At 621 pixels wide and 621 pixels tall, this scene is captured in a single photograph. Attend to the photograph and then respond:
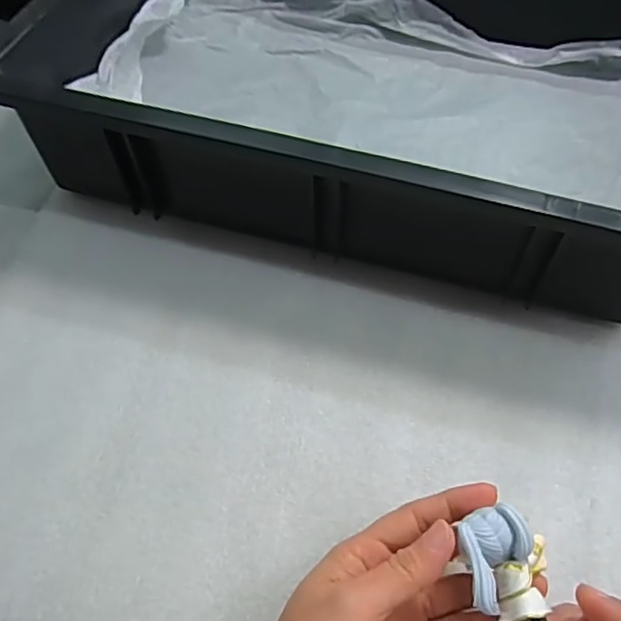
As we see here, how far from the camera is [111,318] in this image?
1.247 ft

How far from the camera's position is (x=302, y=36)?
0.542 m

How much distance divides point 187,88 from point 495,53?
266 millimetres

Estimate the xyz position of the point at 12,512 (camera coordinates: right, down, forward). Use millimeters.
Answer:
(-157, 108, 306)

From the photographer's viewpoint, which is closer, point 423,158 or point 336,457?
point 336,457

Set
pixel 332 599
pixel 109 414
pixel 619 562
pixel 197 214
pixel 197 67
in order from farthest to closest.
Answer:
pixel 197 67, pixel 197 214, pixel 109 414, pixel 619 562, pixel 332 599

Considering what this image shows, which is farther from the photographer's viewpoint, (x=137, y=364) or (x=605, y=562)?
(x=137, y=364)

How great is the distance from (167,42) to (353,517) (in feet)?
1.407

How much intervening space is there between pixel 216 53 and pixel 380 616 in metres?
0.470

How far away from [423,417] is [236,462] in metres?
0.112

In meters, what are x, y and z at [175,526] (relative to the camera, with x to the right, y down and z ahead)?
(-0.071, 0.114, 0.298)

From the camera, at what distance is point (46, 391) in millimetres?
350

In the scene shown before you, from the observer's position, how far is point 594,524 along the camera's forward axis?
0.968 feet

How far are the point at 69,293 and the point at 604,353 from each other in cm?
34.6

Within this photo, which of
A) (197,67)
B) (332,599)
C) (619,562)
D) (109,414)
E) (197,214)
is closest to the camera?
(332,599)

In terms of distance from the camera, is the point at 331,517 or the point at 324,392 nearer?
the point at 331,517

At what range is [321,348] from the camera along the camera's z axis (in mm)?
361

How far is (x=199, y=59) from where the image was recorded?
521 millimetres

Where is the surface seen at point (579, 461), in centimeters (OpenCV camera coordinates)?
(15.4, 8.6, 31.4)

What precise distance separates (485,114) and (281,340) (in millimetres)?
269

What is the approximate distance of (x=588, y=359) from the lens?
1.145ft

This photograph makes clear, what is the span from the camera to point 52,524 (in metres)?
0.302

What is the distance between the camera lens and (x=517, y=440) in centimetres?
32.1
